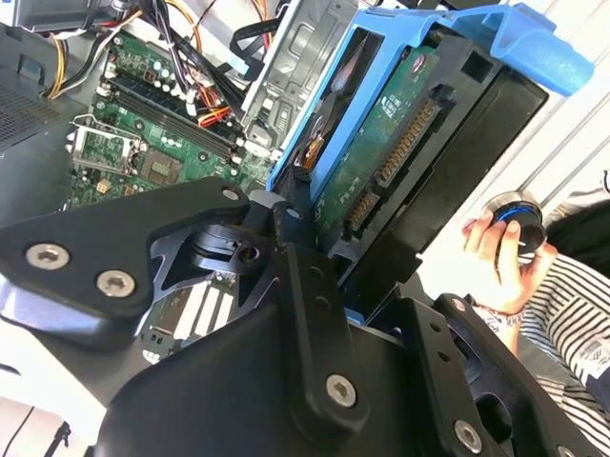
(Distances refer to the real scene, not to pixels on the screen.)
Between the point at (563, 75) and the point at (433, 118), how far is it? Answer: roughly 2.7 cm
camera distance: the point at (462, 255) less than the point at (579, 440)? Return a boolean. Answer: false
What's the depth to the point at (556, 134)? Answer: roughly 42.4 cm
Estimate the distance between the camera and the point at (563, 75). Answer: roughly 7.8 cm
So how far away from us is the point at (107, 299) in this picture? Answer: roughly 6.2 cm
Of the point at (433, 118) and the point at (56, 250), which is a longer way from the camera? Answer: the point at (433, 118)
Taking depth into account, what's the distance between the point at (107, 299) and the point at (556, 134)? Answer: roughly 49.7 cm
